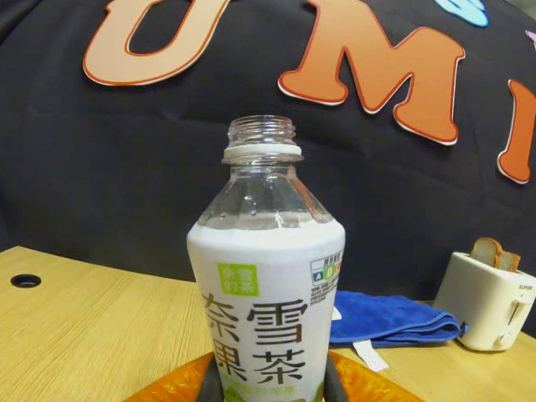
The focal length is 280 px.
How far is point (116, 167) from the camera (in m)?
0.412
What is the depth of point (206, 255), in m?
0.086
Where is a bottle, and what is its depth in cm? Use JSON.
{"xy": [265, 240], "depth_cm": 8.1}
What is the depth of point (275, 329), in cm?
8.9
